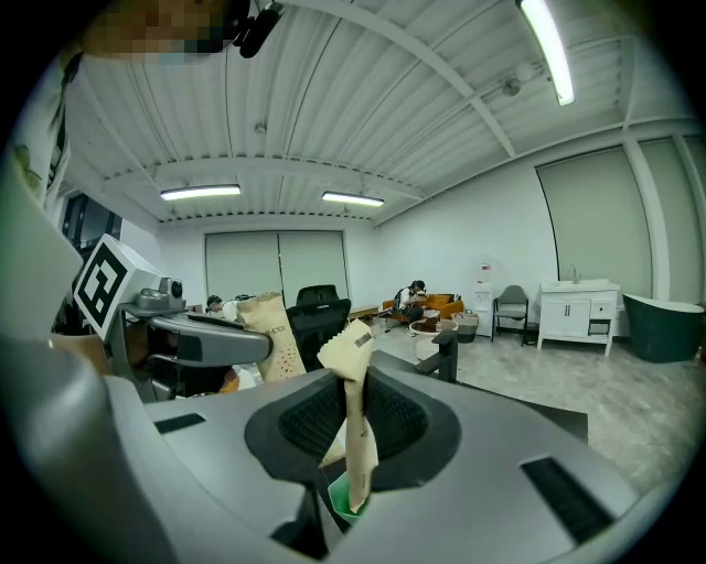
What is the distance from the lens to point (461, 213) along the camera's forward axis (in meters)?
2.87

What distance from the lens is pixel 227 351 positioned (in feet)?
0.35

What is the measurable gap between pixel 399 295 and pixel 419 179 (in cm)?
250.0

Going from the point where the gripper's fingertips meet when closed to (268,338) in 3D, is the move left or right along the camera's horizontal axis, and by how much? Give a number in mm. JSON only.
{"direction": "left", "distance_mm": 73}

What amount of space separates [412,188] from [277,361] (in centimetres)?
396.0

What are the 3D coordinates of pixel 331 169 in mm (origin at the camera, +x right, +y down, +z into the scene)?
(-379, -1857, 2363)

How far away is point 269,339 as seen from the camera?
5.53 inches

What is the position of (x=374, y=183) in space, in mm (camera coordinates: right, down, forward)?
(352, -1829, 2744)

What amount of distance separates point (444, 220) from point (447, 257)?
2.623 ft

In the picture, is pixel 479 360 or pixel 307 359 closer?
pixel 307 359

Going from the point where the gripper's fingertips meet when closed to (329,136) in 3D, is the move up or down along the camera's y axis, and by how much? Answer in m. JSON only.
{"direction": "up", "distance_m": 1.983}

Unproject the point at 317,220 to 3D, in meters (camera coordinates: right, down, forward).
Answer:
(-1.030, -1.725, 4.314)

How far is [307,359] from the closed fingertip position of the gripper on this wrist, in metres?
1.53

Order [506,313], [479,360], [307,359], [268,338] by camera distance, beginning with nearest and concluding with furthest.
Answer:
[268,338]
[307,359]
[479,360]
[506,313]

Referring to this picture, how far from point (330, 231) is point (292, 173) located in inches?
98.22

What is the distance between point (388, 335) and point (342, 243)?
9.339 feet

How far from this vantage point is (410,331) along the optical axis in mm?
2097

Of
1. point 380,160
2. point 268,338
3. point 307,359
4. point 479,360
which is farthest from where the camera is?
point 380,160

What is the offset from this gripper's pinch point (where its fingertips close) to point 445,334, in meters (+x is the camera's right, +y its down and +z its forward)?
(0.260, 0.089, 0.320)

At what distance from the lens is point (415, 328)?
221.1 centimetres

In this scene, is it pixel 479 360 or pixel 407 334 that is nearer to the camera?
pixel 479 360

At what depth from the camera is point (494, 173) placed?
2129mm

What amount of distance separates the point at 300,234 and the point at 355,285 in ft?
6.94

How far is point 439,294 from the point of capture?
343.5cm

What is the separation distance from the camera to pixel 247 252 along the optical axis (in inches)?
142.76

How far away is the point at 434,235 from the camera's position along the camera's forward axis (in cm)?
350.4

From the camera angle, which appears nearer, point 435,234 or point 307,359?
point 307,359
